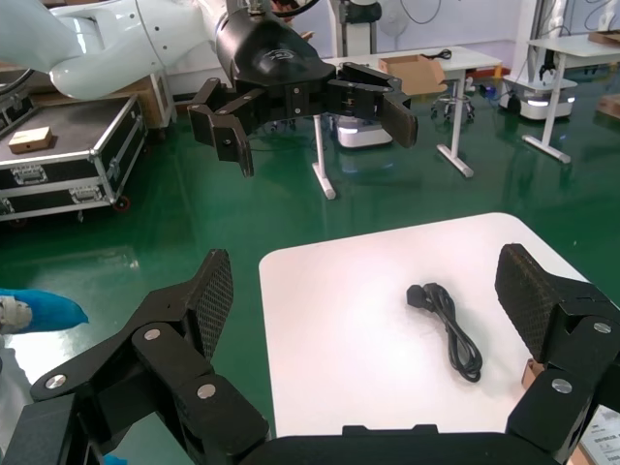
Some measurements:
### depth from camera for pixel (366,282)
The depth is 829 mm.

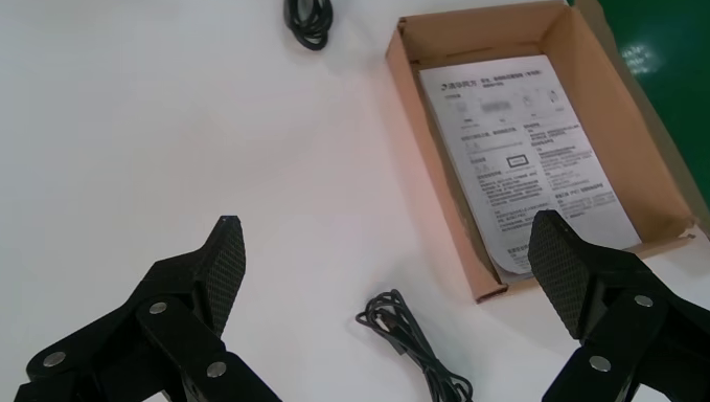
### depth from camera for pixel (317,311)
The depth is 363 mm.

